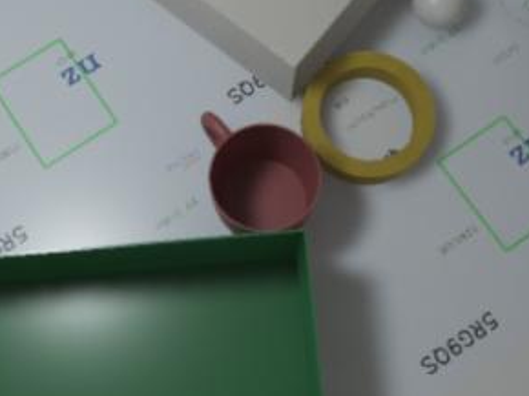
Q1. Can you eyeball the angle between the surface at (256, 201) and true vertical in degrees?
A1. 90

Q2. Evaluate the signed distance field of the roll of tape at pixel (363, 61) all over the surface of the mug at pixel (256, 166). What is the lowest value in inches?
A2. 0.6

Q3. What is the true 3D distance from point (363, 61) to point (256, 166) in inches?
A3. 4.6

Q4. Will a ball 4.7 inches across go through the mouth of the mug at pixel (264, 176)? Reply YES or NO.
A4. NO

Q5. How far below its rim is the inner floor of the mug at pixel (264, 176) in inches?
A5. 2.8

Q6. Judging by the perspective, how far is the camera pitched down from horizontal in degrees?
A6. 76

